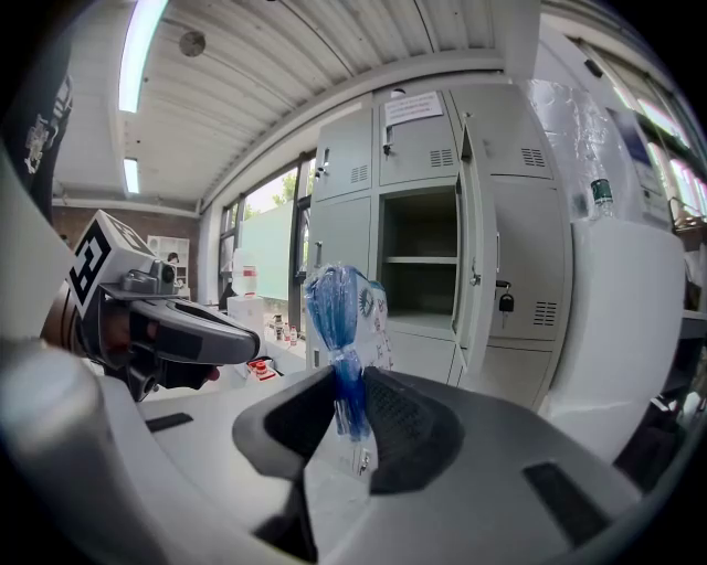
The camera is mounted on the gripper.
Give the pixel coordinates of a blue packet. Write "none" for anything that's not in the picture. Answer: (338, 313)
